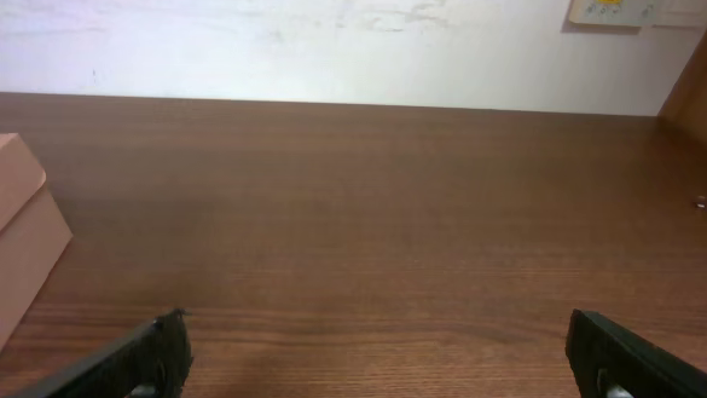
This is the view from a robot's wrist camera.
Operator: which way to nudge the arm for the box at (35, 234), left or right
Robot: left
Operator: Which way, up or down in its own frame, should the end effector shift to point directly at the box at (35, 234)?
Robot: down
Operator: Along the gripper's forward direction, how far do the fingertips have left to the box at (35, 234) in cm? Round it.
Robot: 17
